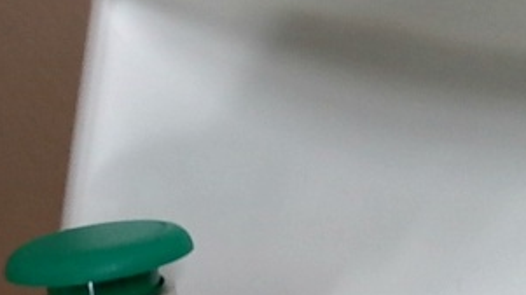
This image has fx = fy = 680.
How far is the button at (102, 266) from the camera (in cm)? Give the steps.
Real size ≈ 3.5 cm
Edges: (20, 284), (191, 248)
Apparent size = √((191 − 20)² + (284 − 248)²) = 175 px
Depth = focal length × real size / apparent size = 680 × 3.5 / 175 = 13.6 cm
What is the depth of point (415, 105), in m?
0.260
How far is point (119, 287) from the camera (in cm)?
13.3
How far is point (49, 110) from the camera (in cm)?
26.4
